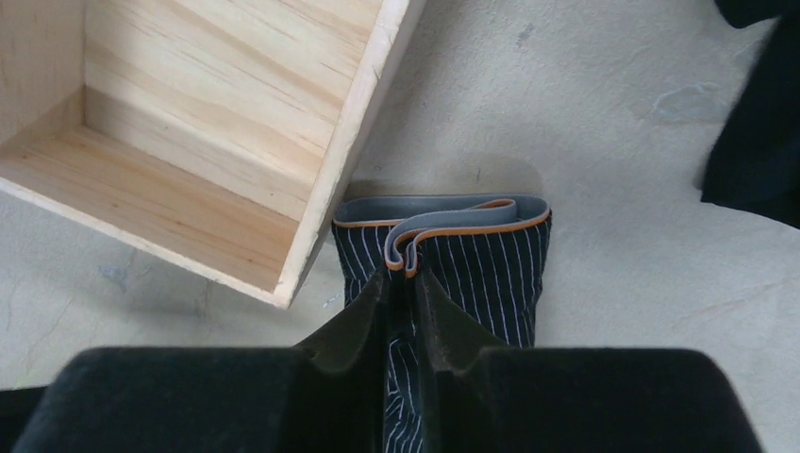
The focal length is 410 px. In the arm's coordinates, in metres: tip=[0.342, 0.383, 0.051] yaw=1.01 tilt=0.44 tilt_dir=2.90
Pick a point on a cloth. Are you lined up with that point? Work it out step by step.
Cloth: pixel (751, 183)
Going straight down, the gripper lands at: (415, 231)
Gap right in the image ≈ 0.115 m
Gap up in the image ≈ 0.035 m
Image right, in the arm's axes = (cos(yaw), sin(yaw)) = (cos(1.01), sin(1.01)) = (0.532, 0.847)
Image up, in the arm's axes = (-sin(yaw), cos(yaw)) = (-0.847, 0.532)
Move = gap right × image right + gap up × image up = 0.115 × (0.532, 0.847) + 0.035 × (-0.847, 0.532) = (0.032, 0.116) m
Goal = tip + move = (0.342, 0.383) + (0.032, 0.116) = (0.374, 0.499) m
Distance to move = √(0.032² + 0.116²) = 0.120 m
Lined up (within 0.02 m)? 0.120 ≥ 0.02, so no
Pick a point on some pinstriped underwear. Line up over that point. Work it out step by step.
Pinstriped underwear: pixel (475, 236)
Going straight down, the gripper lands at: (415, 231)
Gap right in the image ≈ 0.025 m
Gap up in the image ≈ 0.013 m
Image right, in the arm's axes = (cos(yaw), sin(yaw)) = (cos(1.01), sin(1.01)) = (0.532, 0.847)
Image up, in the arm's axes = (-sin(yaw), cos(yaw)) = (-0.847, 0.532)
Move = gap right × image right + gap up × image up = 0.025 × (0.532, 0.847) + 0.013 × (-0.847, 0.532) = (0.002, 0.028) m
Goal = tip + move = (0.342, 0.383) + (0.002, 0.028) = (0.344, 0.411) m
Distance to move = √(0.002² + 0.028²) = 0.028 m
Lined up to begin with (within 0.02 m)? 0.028 ≥ 0.02, so no
